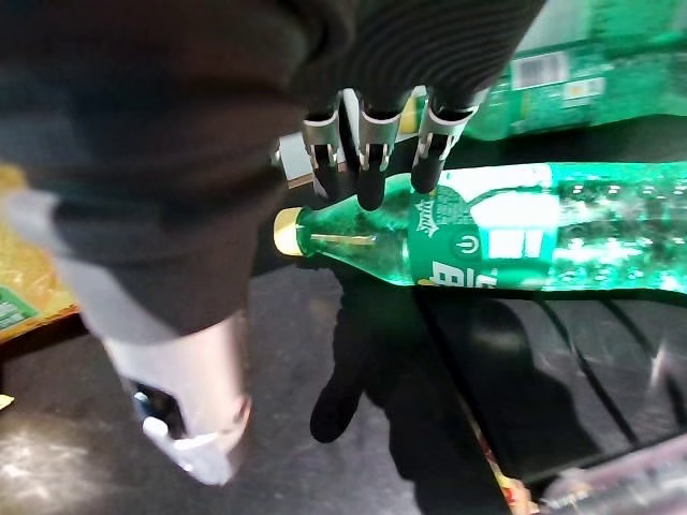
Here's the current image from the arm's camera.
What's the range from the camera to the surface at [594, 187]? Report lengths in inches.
6 inches
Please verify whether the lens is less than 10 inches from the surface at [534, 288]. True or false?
True
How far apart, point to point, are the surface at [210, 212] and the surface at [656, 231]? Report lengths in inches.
7 inches
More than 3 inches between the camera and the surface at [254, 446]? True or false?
True
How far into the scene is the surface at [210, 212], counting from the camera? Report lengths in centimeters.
6 centimeters
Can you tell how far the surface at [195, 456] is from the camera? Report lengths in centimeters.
9 centimeters
